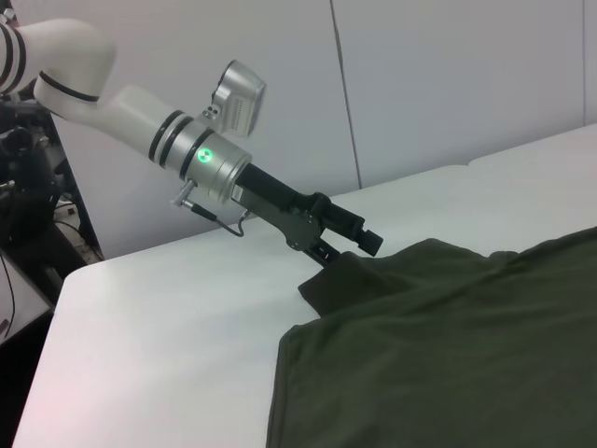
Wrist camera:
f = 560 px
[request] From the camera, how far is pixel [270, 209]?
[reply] About 53.6 cm.
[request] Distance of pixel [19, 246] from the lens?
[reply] About 172.8 cm.
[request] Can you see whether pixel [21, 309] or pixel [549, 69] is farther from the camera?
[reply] Pixel [21, 309].
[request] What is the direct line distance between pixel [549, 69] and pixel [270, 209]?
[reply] About 59.3 cm.
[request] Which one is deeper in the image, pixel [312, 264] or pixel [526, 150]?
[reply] Pixel [526, 150].
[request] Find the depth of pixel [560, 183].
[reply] About 73.2 cm.
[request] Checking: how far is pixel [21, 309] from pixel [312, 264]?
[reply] About 137.5 cm.
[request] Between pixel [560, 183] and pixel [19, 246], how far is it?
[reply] About 155.7 cm.
